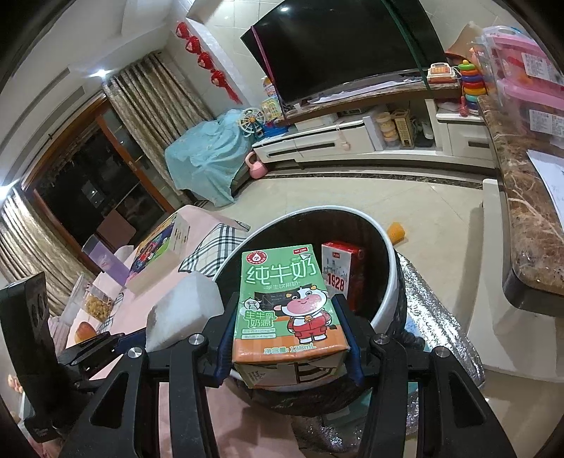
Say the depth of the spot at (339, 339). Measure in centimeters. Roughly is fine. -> 8 cm.
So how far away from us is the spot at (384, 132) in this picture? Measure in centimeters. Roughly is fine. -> 99 cm.
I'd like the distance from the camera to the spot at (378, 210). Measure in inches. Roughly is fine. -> 37 in.
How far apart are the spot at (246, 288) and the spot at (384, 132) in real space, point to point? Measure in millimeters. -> 1207 mm.
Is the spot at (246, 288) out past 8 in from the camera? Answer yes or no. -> No.
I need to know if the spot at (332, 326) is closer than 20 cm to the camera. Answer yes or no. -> Yes.
